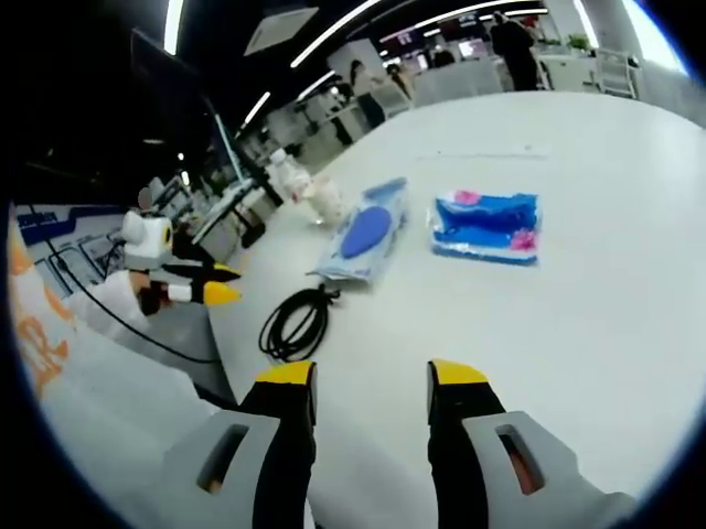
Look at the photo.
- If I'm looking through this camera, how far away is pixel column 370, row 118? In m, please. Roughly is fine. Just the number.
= 3.2
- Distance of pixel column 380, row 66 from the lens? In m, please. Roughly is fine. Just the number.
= 2.8
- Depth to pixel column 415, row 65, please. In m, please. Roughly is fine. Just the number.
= 2.6
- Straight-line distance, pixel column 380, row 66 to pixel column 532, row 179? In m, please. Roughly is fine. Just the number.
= 3.9
